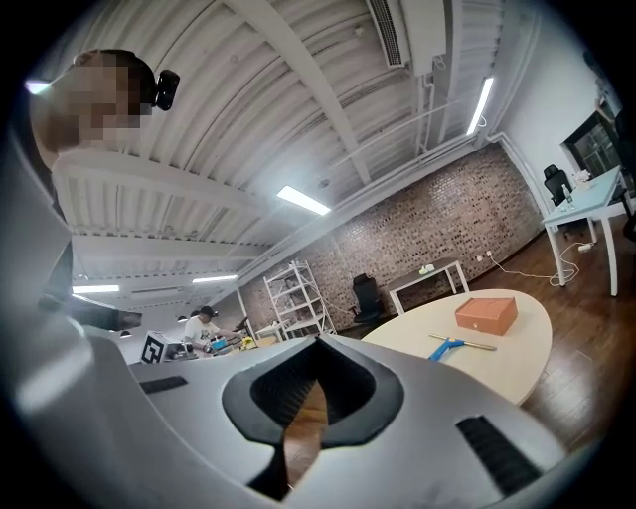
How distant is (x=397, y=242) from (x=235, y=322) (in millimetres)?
6083

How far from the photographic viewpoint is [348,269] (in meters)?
3.429

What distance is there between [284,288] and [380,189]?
341.4 cm

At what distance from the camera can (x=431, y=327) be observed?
0.677 m

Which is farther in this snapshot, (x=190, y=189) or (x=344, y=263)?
(x=344, y=263)

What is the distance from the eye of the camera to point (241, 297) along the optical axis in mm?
4966

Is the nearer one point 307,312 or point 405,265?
point 405,265

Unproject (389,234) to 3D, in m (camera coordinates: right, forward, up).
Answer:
(1.499, 3.027, 0.452)

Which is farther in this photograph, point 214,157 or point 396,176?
point 396,176

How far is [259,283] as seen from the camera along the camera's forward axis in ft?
14.955

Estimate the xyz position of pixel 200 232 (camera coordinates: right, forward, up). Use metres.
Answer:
(-2.375, 2.540, 0.464)

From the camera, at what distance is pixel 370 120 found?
5.644 feet

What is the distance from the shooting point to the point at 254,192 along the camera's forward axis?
233.0 centimetres

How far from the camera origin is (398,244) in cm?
293.3

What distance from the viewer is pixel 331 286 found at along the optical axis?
3630 millimetres

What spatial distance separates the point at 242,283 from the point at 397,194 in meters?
5.359

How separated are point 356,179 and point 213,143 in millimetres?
2742

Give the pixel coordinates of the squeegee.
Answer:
[450, 346]
